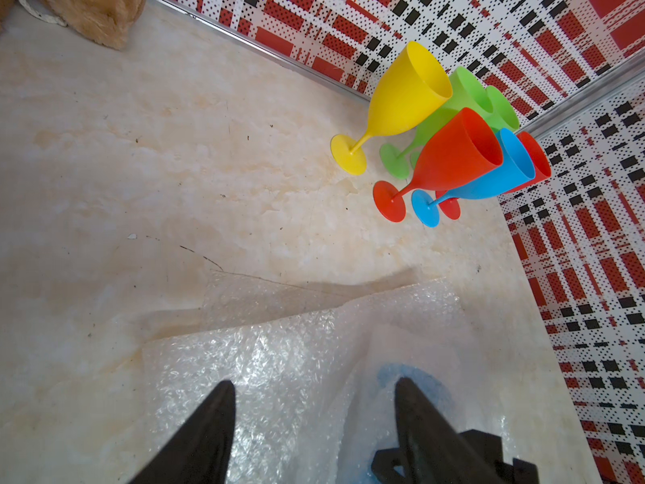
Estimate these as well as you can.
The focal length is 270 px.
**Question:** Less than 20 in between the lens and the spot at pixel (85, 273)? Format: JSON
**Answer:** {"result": true}

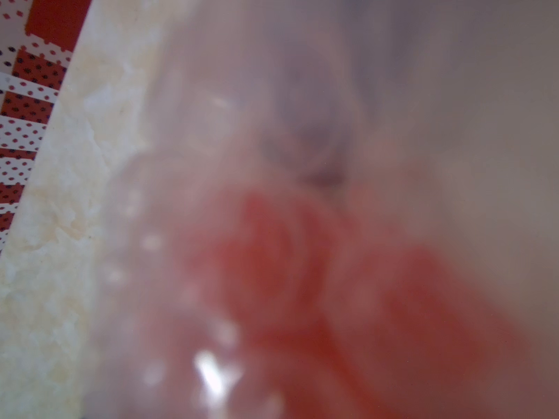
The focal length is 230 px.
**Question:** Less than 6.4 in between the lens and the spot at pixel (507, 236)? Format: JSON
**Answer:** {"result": true}

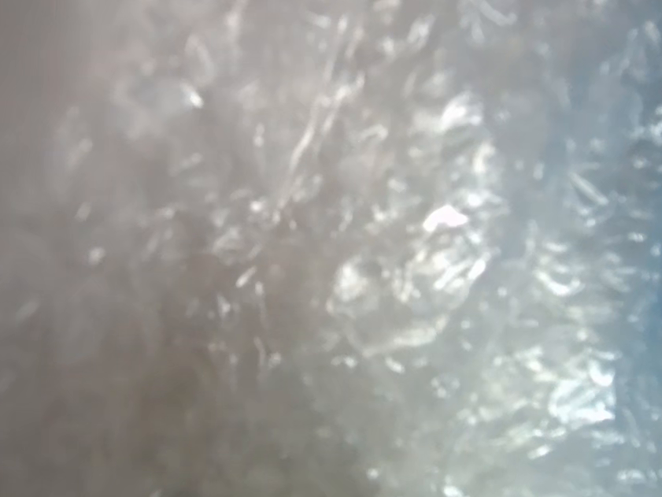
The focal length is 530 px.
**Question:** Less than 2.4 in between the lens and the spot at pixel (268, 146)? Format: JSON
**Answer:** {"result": false}

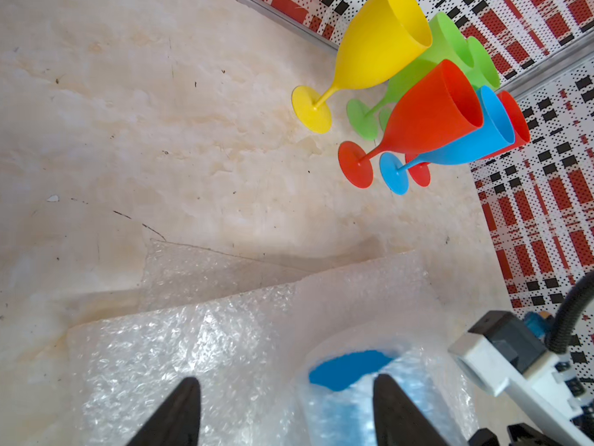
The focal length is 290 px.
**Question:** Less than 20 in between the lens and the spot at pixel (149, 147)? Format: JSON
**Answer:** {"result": true}

